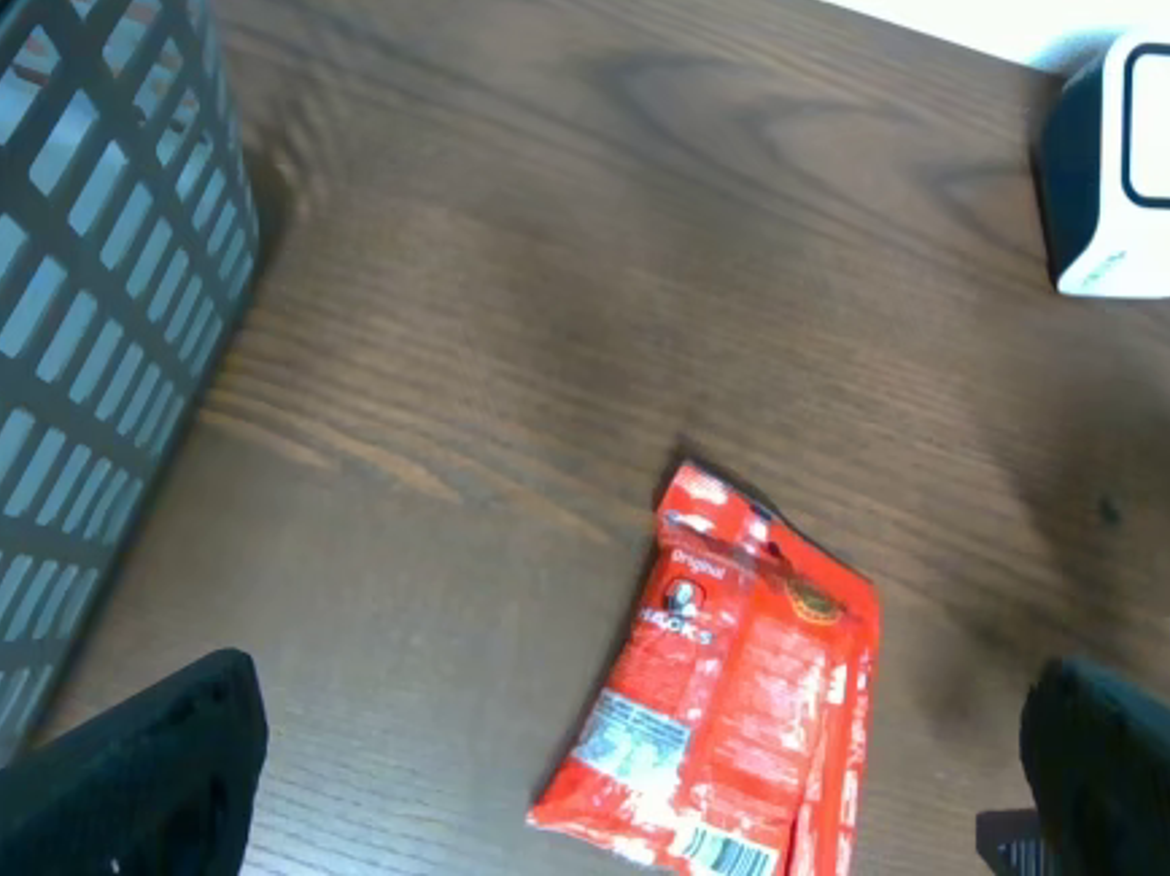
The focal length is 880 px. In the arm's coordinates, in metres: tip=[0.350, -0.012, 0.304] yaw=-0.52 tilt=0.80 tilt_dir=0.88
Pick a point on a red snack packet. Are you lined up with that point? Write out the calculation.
Red snack packet: at (713, 772)
Going straight down, the gripper lands at: (505, 692)
Error right in the image ≈ 0.086 m
Error up in the image ≈ -0.030 m
Image right, in the arm's axes = (cos(yaw), sin(yaw)) = (cos(-0.52), sin(-0.52)) = (0.868, -0.497)
Image up, in the arm's axes = (-sin(yaw), cos(yaw)) = (0.497, 0.868)
Move = error right · image right + error up · image up = 0.086 · (0.868, -0.497) + (-0.030) · (0.497, 0.868) = (0.060, -0.069) m
Goal = tip + move = (0.350, -0.012) + (0.060, -0.069) = (0.410, -0.081) m
Distance to move = √(0.060² + (-0.069)²) = 0.091 m
Lined up (within 0.02 m)? 0.091 ≥ 0.02, so no
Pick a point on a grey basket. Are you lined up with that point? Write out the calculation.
Grey basket: at (17, 227)
Going straight down, the gripper lands at: (505, 692)
Error right in the image ≈ -0.128 m
Error up in the image ≈ 0.101 m
Image right, in the arm's axes = (cos(yaw), sin(yaw)) = (cos(-0.52), sin(-0.52)) = (0.868, -0.497)
Image up, in the arm's axes = (-sin(yaw), cos(yaw)) = (0.497, 0.868)
Move = error right · image right + error up · image up = -0.128 · (0.868, -0.497) + 0.101 · (0.497, 0.868) = (-0.061, 0.151) m
Goal = tip + move = (0.350, -0.012) + (-0.061, 0.151) = (0.289, 0.139) m
Distance to move = √((-0.061)² + 0.151²) = 0.163 m
Lined up (within 0.02 m)? 0.163 ≥ 0.02, so no
